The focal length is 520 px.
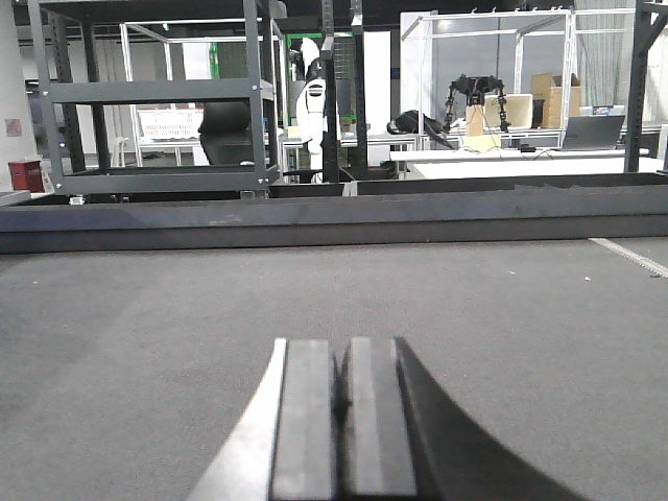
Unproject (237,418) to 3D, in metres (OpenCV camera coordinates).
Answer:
(-0.078, 0.151, 0.423)

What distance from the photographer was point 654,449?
1.194 ft

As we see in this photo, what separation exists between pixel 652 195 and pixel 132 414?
84.1 cm

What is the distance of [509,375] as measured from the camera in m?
0.467

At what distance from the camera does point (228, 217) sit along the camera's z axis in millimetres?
905

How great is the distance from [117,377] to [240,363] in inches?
4.56

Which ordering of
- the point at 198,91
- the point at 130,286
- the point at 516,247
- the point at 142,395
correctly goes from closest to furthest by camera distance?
the point at 142,395 < the point at 130,286 < the point at 516,247 < the point at 198,91

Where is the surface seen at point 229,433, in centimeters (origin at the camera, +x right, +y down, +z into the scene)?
(-8.1, 15.6, 40.3)

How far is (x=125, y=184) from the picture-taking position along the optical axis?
1.567 meters

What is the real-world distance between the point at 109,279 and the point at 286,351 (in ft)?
2.469

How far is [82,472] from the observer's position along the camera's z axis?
36.8 cm

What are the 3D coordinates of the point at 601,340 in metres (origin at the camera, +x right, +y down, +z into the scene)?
(0.270, 0.109, 0.524)

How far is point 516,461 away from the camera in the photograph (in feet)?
0.249

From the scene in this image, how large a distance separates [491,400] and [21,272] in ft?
2.466

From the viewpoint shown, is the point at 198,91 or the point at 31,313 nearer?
the point at 31,313

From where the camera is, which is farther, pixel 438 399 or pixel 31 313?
pixel 31 313

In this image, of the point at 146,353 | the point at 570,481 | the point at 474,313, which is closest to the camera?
the point at 570,481

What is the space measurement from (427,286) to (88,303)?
1.480ft

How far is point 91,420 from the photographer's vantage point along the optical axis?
43.0 cm

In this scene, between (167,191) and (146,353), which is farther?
(167,191)

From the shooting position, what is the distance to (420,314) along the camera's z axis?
60.5 centimetres

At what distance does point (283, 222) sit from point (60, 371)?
45.4cm

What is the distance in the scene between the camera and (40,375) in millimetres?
507
